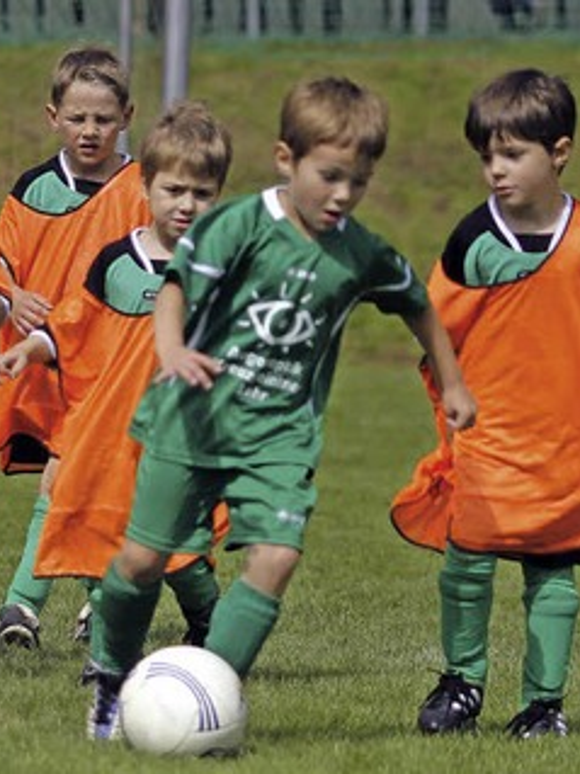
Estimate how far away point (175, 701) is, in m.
14.055
